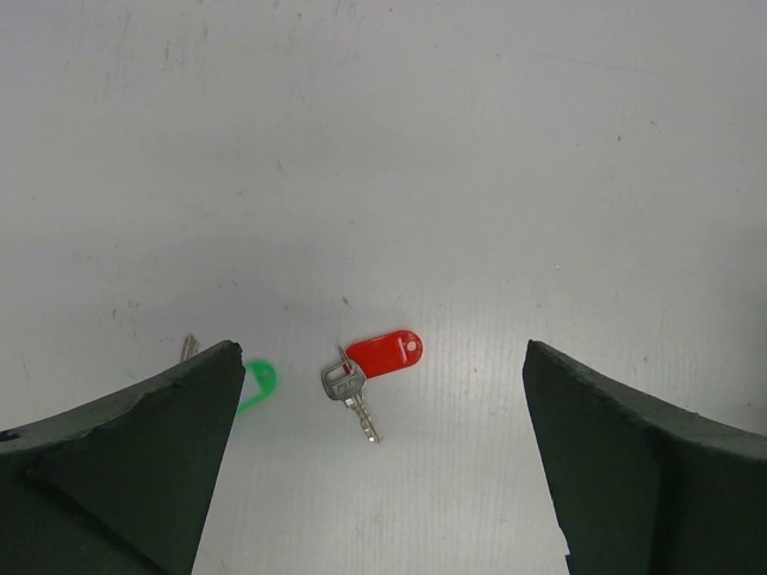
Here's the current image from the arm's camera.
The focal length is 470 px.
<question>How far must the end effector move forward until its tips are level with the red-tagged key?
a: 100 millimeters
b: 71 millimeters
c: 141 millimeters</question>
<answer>b</answer>
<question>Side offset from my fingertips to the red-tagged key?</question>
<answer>Right by 8 millimeters</answer>
